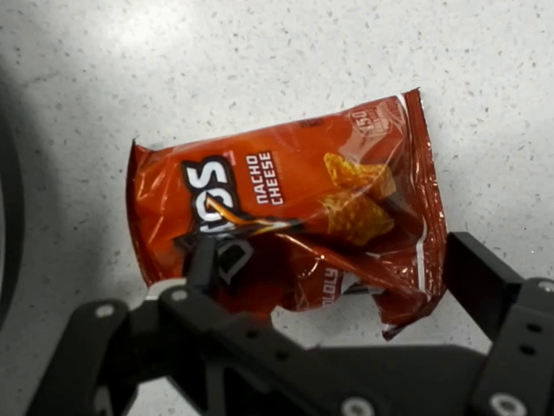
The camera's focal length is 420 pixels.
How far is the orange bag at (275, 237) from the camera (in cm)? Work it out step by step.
Physical size ≈ 14.3 cm
Endpoints: (140, 264), (441, 206)
Size in pixels = √((441 − 140)² + (264 − 206)²) = 307 px
Distance = focal length × physical size ÷ size in pixels = 420 × 14.3 ÷ 307 = 19.6 cm
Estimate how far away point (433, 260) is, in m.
0.193
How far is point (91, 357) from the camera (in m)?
0.089
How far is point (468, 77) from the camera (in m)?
0.229
